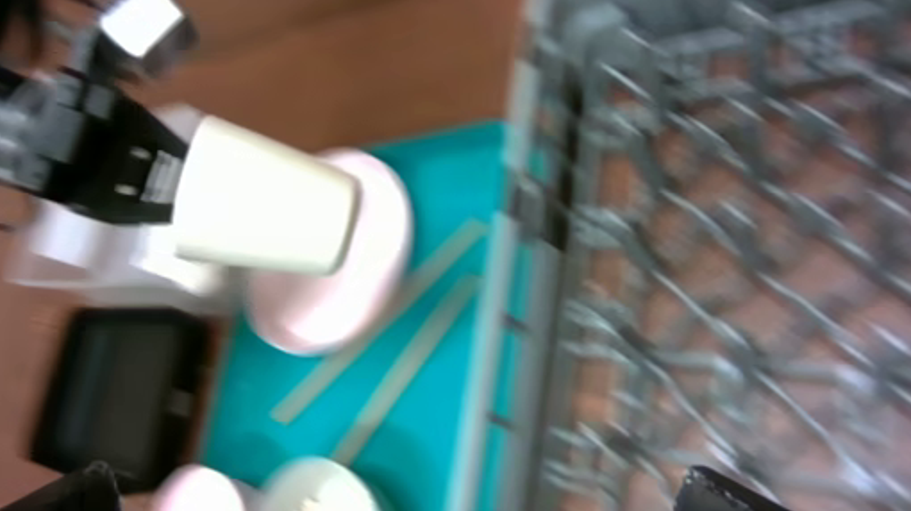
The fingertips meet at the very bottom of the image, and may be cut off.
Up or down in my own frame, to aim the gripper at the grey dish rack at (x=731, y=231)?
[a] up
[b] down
[b]
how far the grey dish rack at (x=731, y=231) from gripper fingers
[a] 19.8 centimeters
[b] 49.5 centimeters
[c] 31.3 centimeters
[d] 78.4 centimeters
[c]
